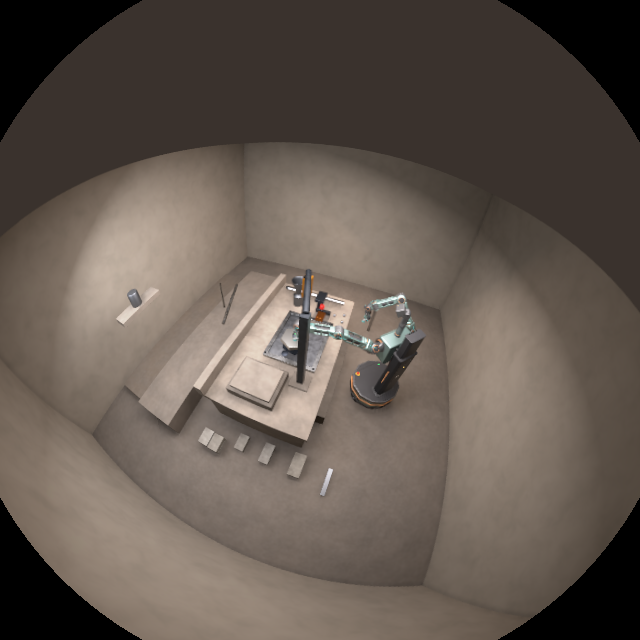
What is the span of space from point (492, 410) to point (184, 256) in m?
4.243

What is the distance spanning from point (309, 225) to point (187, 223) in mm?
2048

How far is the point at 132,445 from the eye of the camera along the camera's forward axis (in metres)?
1.572

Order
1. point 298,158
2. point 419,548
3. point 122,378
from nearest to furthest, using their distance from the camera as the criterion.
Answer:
point 419,548 → point 122,378 → point 298,158

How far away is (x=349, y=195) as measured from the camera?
3081 mm

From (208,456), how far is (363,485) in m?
1.596

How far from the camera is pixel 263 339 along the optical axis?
2.259m

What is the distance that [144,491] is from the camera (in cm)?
126.2

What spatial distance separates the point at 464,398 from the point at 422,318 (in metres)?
1.785

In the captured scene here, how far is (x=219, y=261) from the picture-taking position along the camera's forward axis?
141.74 inches

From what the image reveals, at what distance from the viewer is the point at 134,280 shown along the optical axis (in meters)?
1.970

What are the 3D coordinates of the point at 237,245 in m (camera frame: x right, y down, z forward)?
(-1.628, -1.470, 3.977)

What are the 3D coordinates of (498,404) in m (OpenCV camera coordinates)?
(1.686, 0.798, 1.494)

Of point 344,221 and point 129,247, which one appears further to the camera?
point 344,221

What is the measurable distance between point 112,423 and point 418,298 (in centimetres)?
528.1

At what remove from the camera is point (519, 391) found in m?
1.267

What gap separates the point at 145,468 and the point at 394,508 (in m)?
2.638

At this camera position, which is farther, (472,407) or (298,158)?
(298,158)

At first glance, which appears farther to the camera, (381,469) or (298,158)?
(298,158)

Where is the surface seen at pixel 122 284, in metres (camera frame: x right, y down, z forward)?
(-2.283, -0.410, 1.804)

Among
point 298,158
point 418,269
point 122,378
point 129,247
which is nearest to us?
point 129,247

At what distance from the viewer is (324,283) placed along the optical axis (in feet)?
13.233

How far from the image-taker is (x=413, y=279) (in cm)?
369.3
